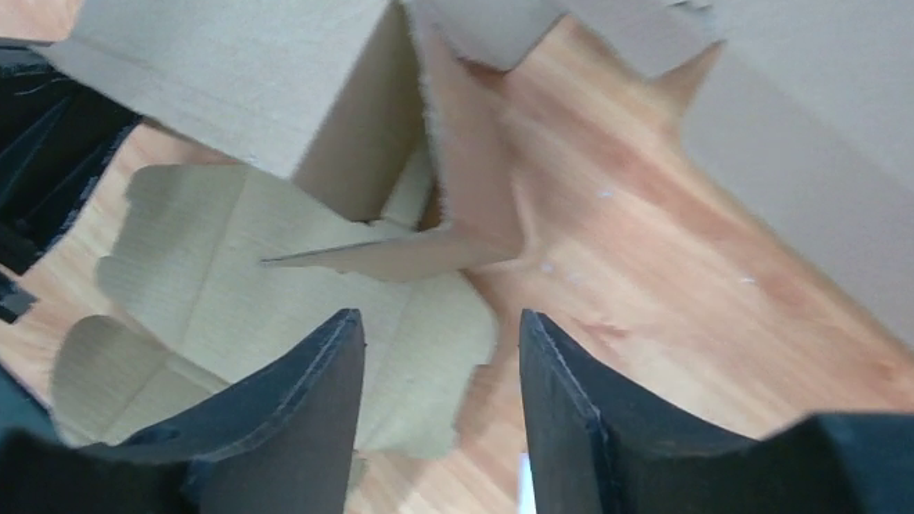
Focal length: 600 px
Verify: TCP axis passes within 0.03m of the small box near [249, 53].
No.
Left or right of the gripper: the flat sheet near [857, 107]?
right
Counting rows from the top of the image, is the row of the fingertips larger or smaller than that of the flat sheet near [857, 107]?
Larger.
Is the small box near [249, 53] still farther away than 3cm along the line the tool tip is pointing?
Yes.
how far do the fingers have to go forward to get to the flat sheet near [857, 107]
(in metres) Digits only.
0.116
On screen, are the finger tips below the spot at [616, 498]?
No.
